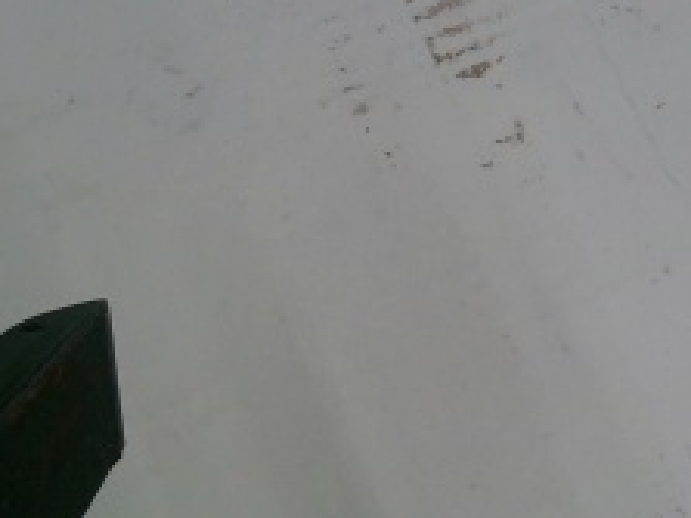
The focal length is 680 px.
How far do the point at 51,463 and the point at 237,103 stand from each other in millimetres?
218

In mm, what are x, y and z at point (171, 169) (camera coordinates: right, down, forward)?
(-67, -35, 265)

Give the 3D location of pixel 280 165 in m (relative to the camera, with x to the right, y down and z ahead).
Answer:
(-0.026, -0.037, 0.270)

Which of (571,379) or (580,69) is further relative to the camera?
(580,69)

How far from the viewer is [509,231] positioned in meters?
0.272

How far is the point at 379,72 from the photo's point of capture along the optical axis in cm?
28.7

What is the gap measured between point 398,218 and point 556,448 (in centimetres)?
10.6

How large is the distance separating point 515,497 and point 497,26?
199mm

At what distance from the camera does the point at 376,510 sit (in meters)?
0.235

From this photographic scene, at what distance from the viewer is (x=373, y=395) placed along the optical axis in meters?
0.247

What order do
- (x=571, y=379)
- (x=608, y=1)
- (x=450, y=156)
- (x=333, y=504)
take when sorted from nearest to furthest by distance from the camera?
1. (x=333, y=504)
2. (x=571, y=379)
3. (x=450, y=156)
4. (x=608, y=1)

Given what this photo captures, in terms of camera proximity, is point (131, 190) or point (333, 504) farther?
point (131, 190)

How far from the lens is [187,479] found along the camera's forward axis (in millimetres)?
232

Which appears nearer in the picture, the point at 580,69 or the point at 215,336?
the point at 215,336

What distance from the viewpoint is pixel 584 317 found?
0.265 meters

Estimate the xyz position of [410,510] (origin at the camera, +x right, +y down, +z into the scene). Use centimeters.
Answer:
(2.3, 9.0, 23.6)

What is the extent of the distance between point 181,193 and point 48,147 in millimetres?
54

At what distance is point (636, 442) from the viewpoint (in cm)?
25.2

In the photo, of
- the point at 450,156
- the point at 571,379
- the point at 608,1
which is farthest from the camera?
the point at 608,1

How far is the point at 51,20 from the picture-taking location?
0.278 meters

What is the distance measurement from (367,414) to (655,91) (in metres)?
0.193

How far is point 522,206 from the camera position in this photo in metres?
0.276

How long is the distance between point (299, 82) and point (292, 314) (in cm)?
9.8
